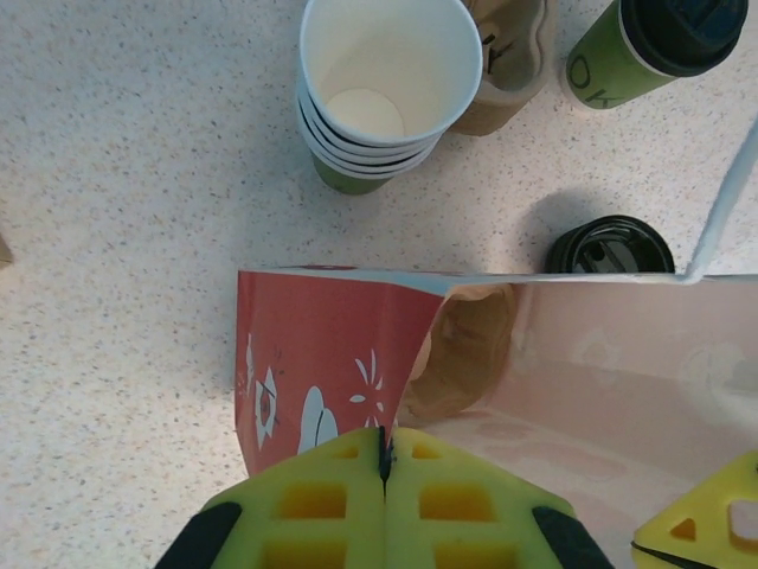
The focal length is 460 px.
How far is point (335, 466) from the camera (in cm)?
7.3
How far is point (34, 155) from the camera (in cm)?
34.5
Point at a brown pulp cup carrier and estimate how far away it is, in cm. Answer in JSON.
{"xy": [516, 29], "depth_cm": 32.4}
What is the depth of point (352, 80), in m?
0.299
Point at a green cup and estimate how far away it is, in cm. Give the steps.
Position in the image: (646, 44)
Edge pixels: (570, 55), (727, 55)
Size in pixels = 727 - 570 = 157 px
Actual size ≈ 11.3 cm
Distance from the camera = focal length × actual size / size in pixels = 460 × 11.3 / 157 = 33.1 cm
